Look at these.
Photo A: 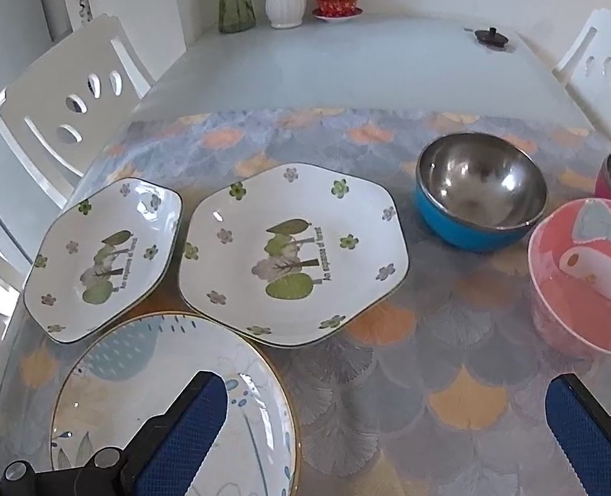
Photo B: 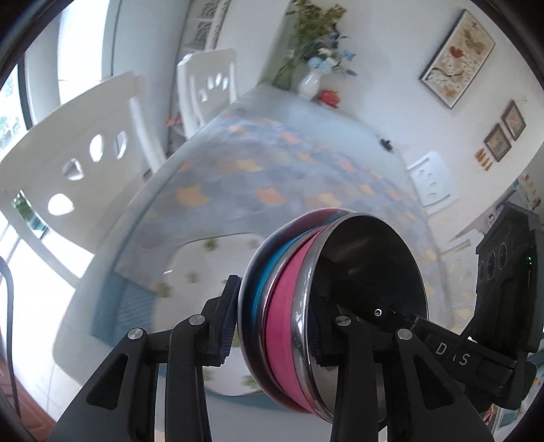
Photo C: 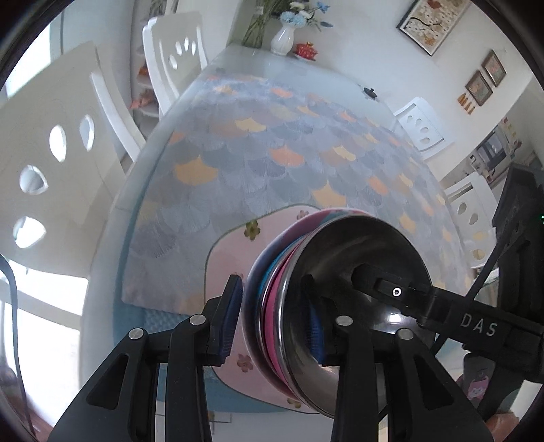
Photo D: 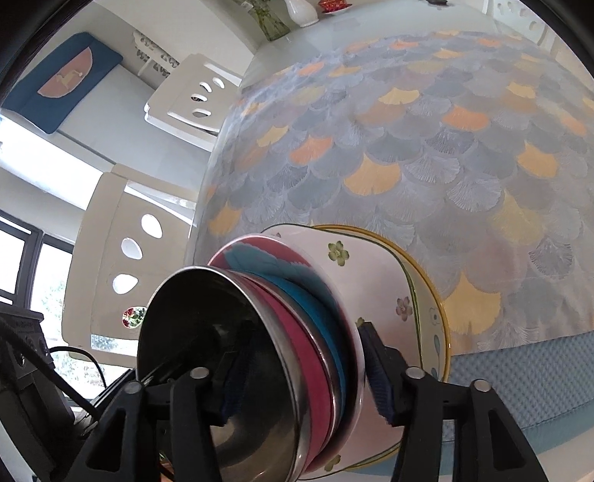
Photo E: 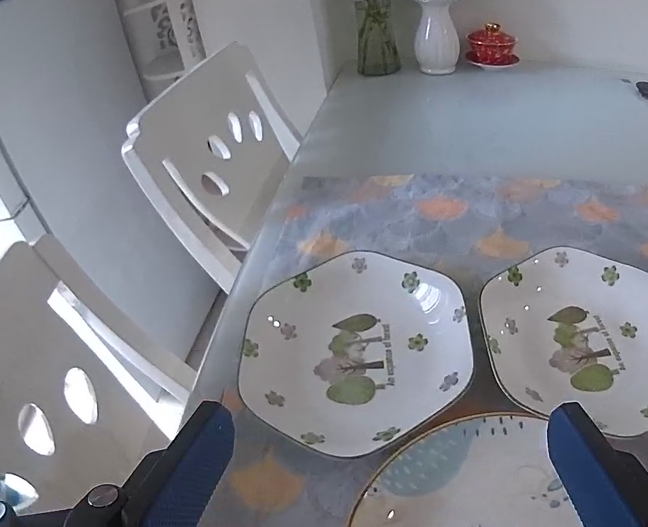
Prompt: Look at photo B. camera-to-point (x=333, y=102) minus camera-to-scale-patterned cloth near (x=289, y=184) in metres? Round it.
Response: 0.40 meters

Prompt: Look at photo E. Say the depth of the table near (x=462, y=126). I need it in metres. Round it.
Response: 0.63 meters

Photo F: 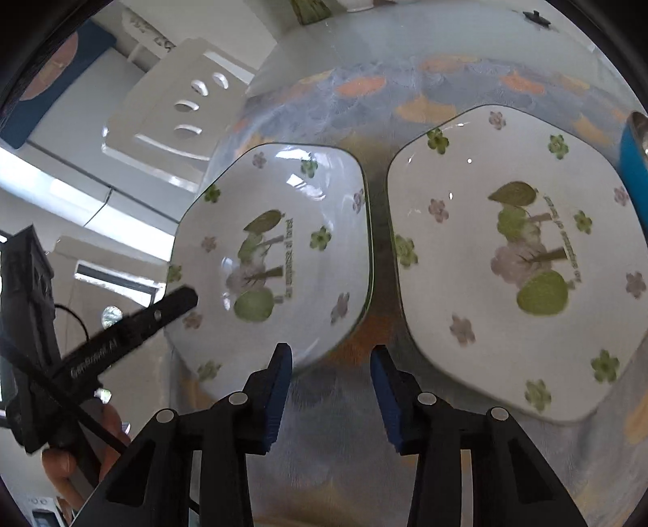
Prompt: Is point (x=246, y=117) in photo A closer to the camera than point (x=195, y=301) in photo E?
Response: yep

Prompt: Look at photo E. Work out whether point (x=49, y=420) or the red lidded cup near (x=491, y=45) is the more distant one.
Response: the red lidded cup near (x=491, y=45)

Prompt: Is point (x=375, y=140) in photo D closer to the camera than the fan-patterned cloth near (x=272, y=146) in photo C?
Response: yep

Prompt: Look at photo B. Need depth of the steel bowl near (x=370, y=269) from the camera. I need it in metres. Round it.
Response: 0.14 meters

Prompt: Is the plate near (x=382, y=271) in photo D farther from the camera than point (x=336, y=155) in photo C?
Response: nope

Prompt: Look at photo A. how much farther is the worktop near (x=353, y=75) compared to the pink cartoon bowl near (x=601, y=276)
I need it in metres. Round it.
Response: 0.31 meters

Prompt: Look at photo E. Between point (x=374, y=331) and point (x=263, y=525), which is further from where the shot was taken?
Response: point (x=374, y=331)

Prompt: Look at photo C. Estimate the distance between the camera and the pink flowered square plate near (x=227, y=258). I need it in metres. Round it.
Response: 0.17 meters

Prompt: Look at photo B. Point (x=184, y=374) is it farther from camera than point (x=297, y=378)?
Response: nope

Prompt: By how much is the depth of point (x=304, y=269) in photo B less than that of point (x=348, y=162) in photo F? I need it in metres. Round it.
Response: 0.06 meters

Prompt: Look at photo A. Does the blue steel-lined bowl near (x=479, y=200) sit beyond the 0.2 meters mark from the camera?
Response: yep

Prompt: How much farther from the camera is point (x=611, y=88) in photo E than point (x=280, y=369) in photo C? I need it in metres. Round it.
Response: 0.62 meters

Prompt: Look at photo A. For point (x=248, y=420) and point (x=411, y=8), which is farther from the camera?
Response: point (x=411, y=8)

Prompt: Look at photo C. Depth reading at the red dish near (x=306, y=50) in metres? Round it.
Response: 0.66 meters

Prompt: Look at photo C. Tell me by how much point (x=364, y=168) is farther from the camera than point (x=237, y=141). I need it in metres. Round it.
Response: 0.08 meters

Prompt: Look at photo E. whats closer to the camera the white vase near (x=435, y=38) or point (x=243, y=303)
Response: point (x=243, y=303)

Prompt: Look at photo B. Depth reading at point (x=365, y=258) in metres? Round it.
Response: 0.14 meters

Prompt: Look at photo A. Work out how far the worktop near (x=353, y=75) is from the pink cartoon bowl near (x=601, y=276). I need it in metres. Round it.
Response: 0.48 meters

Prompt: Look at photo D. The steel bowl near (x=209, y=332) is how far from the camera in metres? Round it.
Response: 0.13 meters

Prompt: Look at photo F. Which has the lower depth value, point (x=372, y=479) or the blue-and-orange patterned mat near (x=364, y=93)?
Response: point (x=372, y=479)

